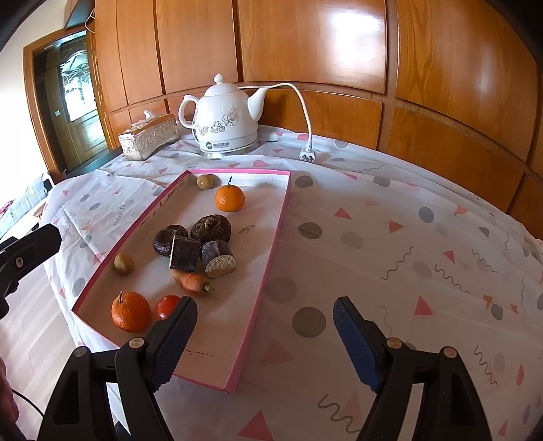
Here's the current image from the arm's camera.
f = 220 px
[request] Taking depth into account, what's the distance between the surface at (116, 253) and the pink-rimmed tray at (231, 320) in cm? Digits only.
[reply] 16.6
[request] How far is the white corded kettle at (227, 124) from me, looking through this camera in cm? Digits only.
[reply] 42.1
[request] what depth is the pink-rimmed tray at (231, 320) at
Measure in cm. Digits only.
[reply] 17.2
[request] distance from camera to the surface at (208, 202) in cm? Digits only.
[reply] 31.9
